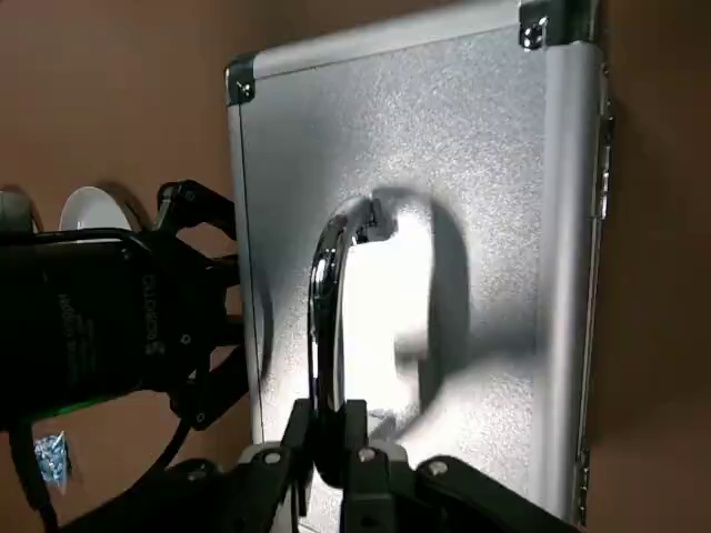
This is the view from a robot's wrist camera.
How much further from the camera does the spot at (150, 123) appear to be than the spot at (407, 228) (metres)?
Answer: 0.307
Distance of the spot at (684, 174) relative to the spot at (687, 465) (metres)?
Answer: 0.178
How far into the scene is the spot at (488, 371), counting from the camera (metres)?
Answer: 0.161
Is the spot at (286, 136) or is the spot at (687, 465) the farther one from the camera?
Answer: spot at (687, 465)
